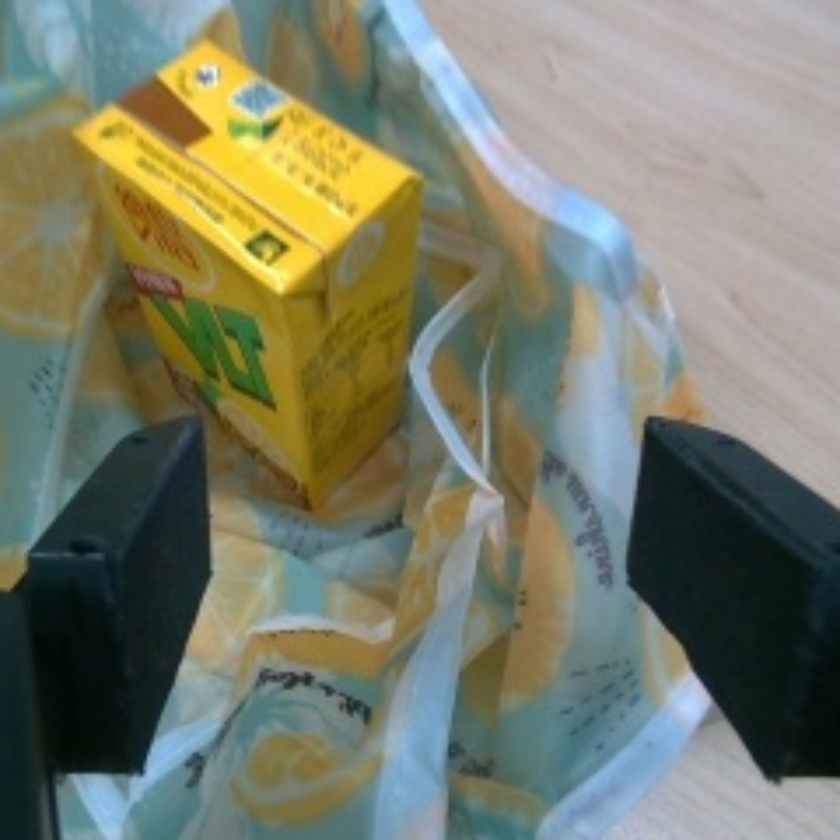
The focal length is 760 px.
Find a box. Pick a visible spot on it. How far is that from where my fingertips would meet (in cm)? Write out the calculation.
Where the fingertips would meet: pixel (415, 463), depth ≈ 11.2 cm
Box: pixel (260, 208), depth ≈ 14.5 cm
Ahead = object depth - fingertip depth = 14.5 - 11.2 = 3.3 cm
Right of the fingertips ≈ -2.7 cm
Down from the fingertips ≈ -4.7 cm
Straight-line distance = sqrt(ahead^2 + right^2 + down^2) = sqrt(3.3^2 + (-2.7)^2 + (-4.7)^2) = 6.3 cm
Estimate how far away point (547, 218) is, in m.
0.16
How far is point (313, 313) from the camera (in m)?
0.15
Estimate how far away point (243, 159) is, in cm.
15.0
